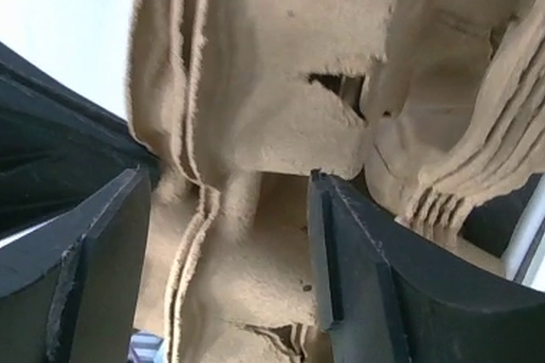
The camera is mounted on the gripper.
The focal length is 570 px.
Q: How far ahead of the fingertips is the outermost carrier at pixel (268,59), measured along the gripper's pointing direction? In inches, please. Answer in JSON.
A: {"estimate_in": 1.2}
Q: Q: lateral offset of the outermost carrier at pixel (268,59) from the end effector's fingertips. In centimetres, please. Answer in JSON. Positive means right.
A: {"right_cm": 1.1}
